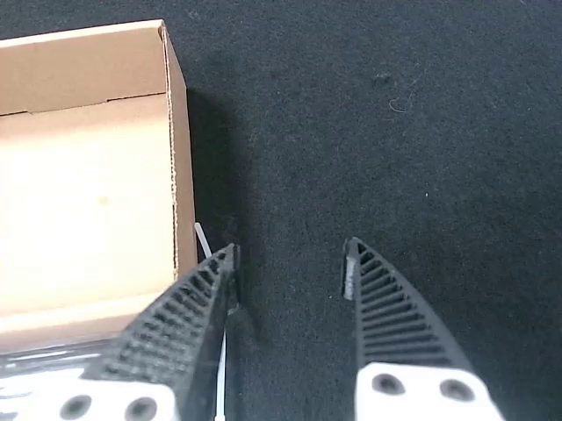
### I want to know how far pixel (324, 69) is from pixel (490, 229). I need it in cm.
About 13.4 centimetres

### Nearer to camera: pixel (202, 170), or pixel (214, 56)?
Pixel (202, 170)

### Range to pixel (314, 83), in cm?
About 24.6 centimetres

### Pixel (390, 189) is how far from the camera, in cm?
About 21.3 centimetres

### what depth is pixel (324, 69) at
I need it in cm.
About 25.0 centimetres

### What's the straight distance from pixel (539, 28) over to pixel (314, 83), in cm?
About 14.9 centimetres

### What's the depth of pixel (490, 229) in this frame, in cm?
About 20.0 centimetres

